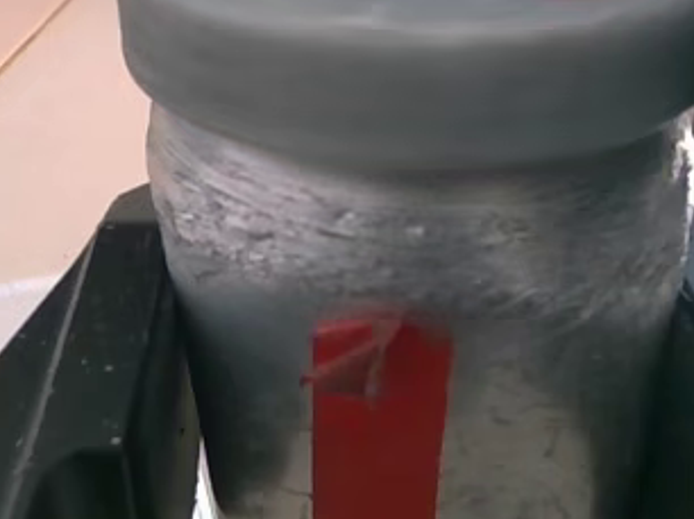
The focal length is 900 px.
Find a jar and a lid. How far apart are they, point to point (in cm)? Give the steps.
Jar: at (425, 345), depth ≈ 6.1 cm
Lid: at (418, 3), depth ≈ 5.6 cm
Offset across the image ≈ 2.3 cm
Depth offset = 6.1 - 5.6 = 0.5 cm
Total distance = √(offset across the image² + depth offset²) = √(2.3² + 0.5²) = 2.4 cm
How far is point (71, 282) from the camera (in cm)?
7.4
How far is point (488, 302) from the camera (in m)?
0.060
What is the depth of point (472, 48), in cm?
5.3
